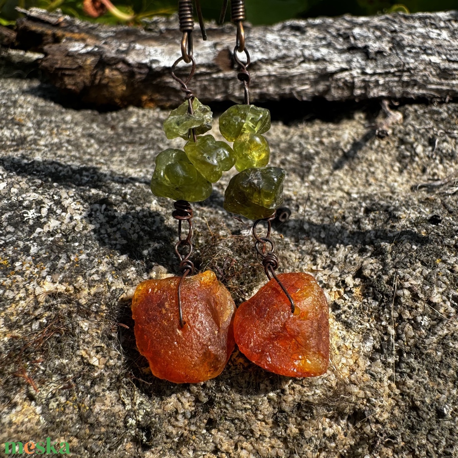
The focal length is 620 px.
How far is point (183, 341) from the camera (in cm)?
8.4
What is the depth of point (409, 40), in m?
0.125
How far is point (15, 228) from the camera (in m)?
0.095
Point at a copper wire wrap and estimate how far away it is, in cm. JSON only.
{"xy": [185, 241], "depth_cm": 9.2}
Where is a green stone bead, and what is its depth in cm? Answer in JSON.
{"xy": [255, 192], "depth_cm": 8.6}
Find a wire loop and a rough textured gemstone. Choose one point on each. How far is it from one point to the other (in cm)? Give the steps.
Wire loop: at (270, 255), depth ≈ 9.0 cm
Rough textured gemstone: at (195, 335), depth ≈ 8.4 cm
Offset across the image ≈ 1.5 cm
Depth offset = 9.0 − 8.4 = 0.6 cm
Distance = √(offset across the image² + depth offset²) = √(1.5² + 0.6²) = 1.6 cm
